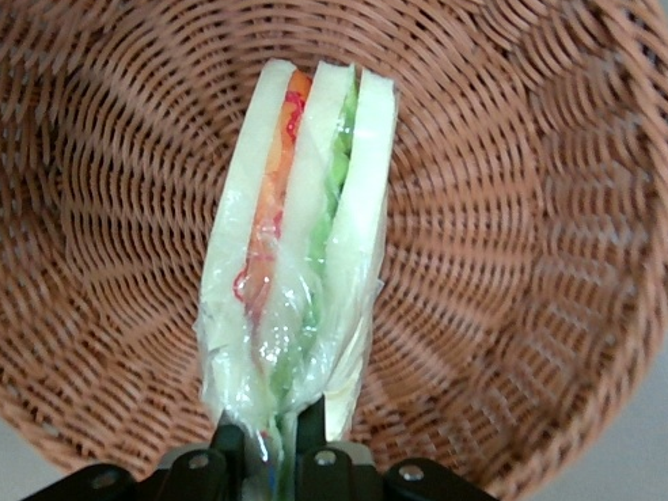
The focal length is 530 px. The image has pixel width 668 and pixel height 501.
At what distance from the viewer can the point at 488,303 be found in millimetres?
232

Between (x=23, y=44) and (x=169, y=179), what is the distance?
72mm

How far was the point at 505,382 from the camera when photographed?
0.232 meters

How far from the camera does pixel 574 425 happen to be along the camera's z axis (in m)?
0.199

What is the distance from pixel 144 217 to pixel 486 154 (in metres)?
0.151

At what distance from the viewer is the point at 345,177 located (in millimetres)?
170

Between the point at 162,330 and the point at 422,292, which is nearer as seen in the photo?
the point at 422,292

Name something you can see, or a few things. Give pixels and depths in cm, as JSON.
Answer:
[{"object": "sandwich", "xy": [299, 257], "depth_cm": 15.4}, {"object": "basket", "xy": [542, 188], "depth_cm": 21.8}]

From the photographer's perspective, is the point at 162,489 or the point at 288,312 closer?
the point at 162,489

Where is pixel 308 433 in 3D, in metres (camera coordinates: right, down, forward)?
(-0.006, 0.047, 0.135)

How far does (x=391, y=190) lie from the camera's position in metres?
0.222

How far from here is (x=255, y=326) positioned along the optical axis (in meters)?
0.147

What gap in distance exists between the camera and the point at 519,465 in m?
0.211

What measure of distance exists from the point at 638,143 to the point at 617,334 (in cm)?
7.0

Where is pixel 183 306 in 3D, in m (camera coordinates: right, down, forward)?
(-0.071, 0.026, 0.250)

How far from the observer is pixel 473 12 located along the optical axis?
0.650ft

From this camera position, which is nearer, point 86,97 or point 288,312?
point 288,312

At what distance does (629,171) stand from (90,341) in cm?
24.2
